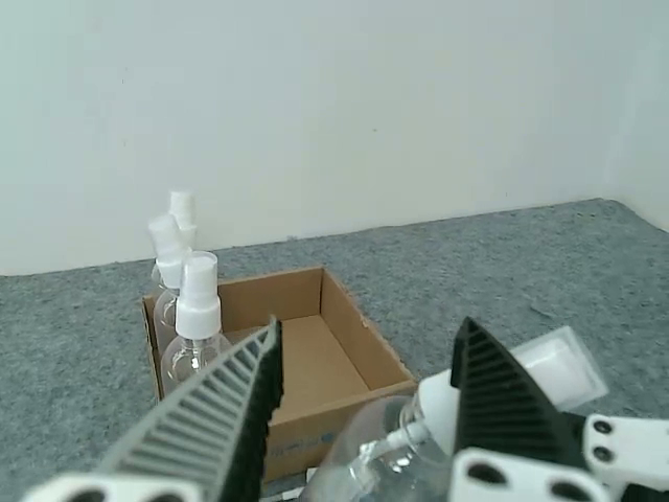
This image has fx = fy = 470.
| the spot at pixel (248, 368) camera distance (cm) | 10 |
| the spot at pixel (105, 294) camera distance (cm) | 51 |
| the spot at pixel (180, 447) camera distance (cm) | 8 |
